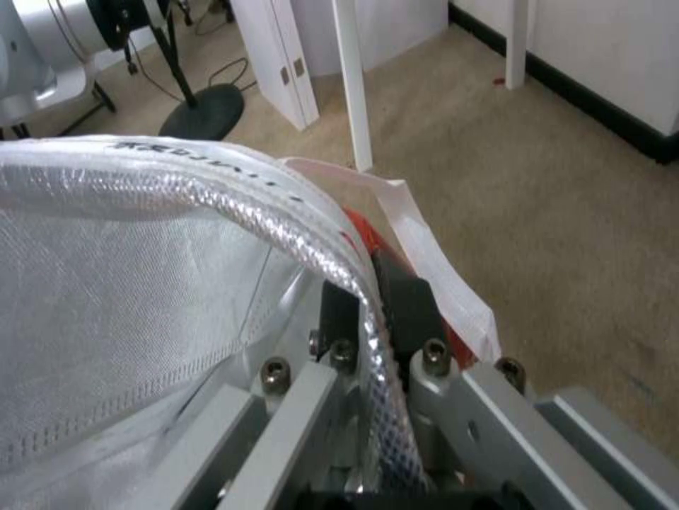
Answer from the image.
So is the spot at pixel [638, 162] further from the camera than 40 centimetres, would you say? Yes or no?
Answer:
Yes.
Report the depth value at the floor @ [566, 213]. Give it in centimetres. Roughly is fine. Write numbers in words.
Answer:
Seventy-eight centimetres.
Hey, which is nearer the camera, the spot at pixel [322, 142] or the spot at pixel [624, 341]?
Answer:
The spot at pixel [624, 341].
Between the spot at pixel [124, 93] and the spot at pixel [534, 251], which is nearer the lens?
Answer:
The spot at pixel [534, 251].
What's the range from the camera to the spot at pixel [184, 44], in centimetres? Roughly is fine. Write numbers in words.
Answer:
Two hundred sixteen centimetres.
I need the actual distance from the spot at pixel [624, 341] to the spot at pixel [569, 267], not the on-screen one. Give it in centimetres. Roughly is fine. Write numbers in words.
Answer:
Fourteen centimetres.
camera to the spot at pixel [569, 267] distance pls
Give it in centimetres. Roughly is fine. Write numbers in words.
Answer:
Seventy-one centimetres.
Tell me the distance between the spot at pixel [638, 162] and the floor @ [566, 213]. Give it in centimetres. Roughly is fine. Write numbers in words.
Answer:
Twenty-one centimetres.
